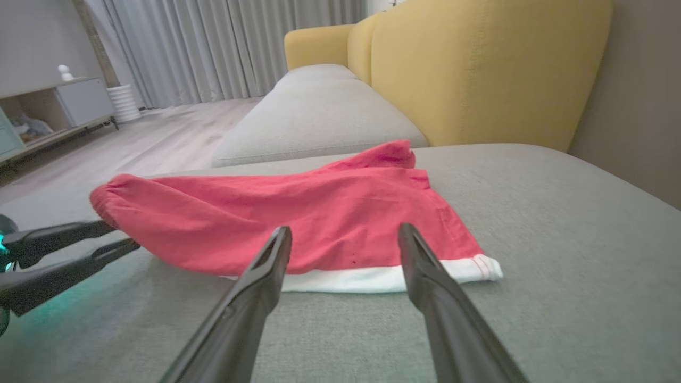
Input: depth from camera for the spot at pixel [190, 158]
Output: 164.0 cm
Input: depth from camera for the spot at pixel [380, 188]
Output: 25.3 cm
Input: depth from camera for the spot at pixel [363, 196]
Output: 24.4 cm
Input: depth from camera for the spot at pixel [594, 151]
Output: 56.0 cm
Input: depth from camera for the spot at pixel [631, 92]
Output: 46.4 cm
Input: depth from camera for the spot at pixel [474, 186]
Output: 32.2 cm
